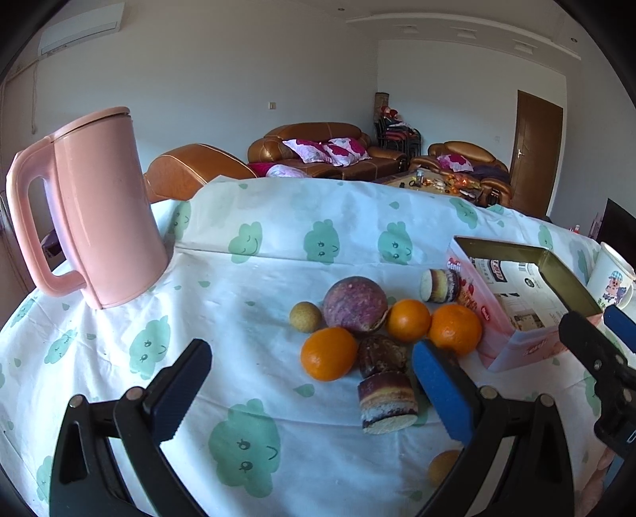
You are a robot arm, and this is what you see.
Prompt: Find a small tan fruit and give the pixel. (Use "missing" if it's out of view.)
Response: column 305, row 317

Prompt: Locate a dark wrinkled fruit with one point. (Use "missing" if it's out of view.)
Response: column 382, row 353

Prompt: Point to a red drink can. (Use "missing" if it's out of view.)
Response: missing

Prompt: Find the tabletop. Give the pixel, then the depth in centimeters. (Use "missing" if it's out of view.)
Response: column 254, row 286, 24.5 centimeters

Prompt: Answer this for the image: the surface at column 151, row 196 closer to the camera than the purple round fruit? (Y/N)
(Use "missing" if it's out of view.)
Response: N

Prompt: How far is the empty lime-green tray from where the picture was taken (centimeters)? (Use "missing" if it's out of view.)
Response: missing

